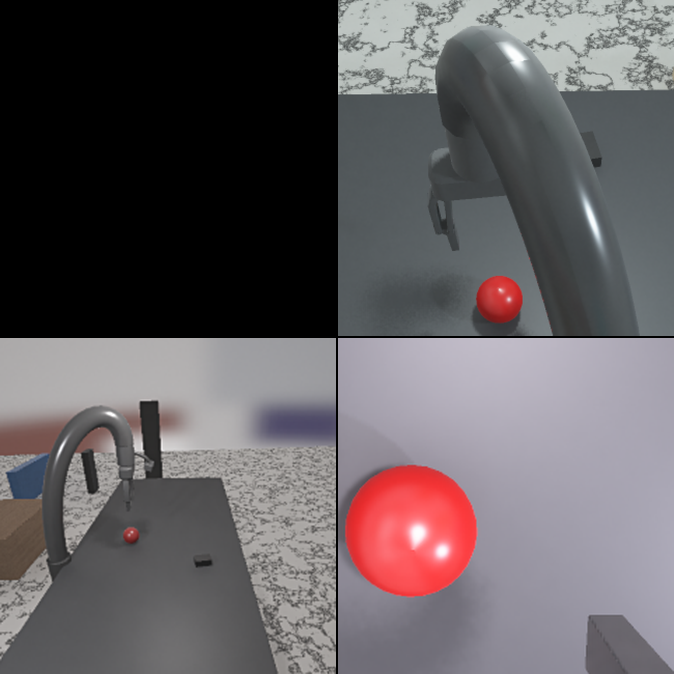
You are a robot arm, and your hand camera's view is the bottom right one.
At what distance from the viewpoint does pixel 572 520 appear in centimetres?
34.1

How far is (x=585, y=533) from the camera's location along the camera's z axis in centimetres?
34.4

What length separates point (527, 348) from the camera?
311mm

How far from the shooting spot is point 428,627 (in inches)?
13.55
